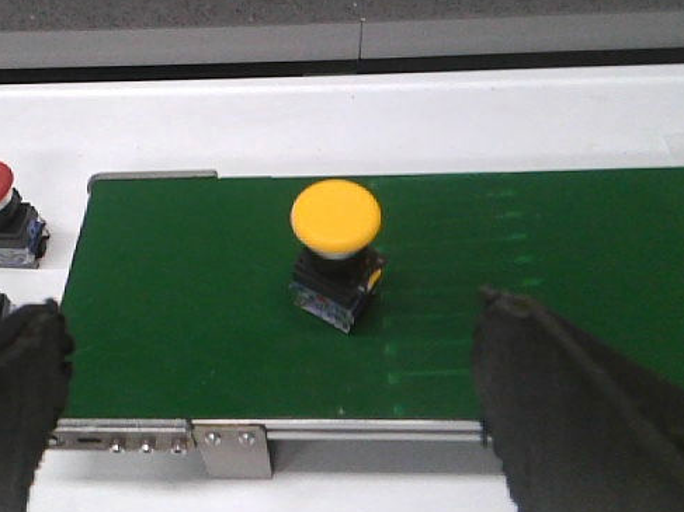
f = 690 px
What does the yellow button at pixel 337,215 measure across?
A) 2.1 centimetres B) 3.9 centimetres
B
